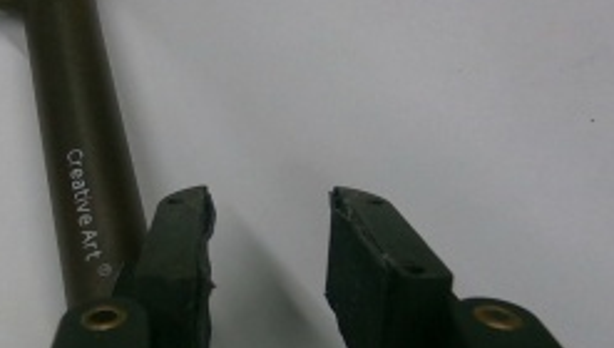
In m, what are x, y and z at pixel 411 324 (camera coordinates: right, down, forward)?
(0.013, 0.020, 0.072)

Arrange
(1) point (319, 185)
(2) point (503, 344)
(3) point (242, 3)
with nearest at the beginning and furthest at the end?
1. (2) point (503, 344)
2. (1) point (319, 185)
3. (3) point (242, 3)

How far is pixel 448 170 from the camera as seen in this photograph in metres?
0.144

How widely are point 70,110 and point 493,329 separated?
93 millimetres

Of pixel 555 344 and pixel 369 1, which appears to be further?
pixel 369 1

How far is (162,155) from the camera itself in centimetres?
13.1

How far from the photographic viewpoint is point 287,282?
0.123m

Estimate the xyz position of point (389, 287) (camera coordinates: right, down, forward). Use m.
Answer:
(0.010, 0.015, 0.072)

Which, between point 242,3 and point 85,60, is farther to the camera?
point 242,3

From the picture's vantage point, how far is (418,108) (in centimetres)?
15.1

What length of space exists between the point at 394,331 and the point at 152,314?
3.2cm

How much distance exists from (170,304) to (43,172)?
0.073 meters

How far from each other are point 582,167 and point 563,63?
33 millimetres

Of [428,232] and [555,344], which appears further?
[428,232]

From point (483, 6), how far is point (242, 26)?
0.238 feet

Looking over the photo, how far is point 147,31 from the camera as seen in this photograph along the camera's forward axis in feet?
0.479

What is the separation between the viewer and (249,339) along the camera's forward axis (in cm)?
11.6

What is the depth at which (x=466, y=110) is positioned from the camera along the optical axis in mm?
154

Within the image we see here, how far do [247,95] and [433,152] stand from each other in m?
0.050

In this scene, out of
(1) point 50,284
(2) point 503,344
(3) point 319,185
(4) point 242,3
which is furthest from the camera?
(4) point 242,3

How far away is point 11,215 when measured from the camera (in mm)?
117

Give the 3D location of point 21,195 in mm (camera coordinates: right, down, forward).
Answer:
(-68, 5, 119)

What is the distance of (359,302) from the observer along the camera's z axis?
81mm
